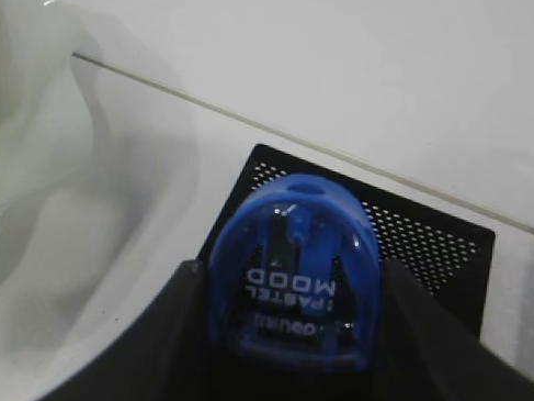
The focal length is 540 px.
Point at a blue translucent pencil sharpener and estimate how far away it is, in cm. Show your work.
Pixel: (296, 256)
Opposite edges: (294, 175), (294, 368)
Size in pixels = 368 - 175 = 193 px
Physical size: about 4.0 cm
Depth = focal length * physical size / size in pixels = 540 * 4.0 / 193 = 11.2 cm
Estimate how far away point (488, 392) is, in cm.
7.0
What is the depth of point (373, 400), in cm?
11.6
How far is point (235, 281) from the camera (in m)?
0.109
